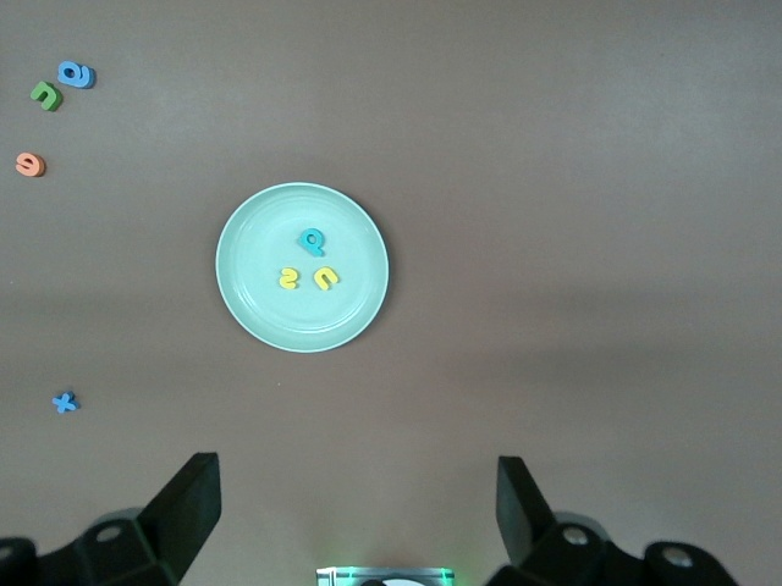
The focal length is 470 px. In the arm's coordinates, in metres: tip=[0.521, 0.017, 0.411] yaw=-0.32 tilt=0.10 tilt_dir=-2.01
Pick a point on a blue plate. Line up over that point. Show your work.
Blue plate: pixel (288, 225)
Where the gripper would land: (385, 275)
Error right in the picture ≈ -0.112 m
Error up in the picture ≈ 0.058 m
Picture right, in the arm's axes = (cos(yaw), sin(yaw)) = (cos(-0.32), sin(-0.32)) = (0.949, -0.315)
Picture up, in the arm's axes = (-sin(yaw), cos(yaw)) = (0.315, 0.949)
Move = error right × picture right + error up × picture up = -0.112 × (0.949, -0.315) + 0.058 × (0.315, 0.949) = (-0.088, 0.090) m
Target = tip + move = (0.521, 0.017) + (-0.088, 0.090) = (0.433, 0.107) m
Length of the move = √((-0.088)² + 0.090²) = 0.126 m
Already lined up (within 0.02 m)? 0.126 ≥ 0.02, so no
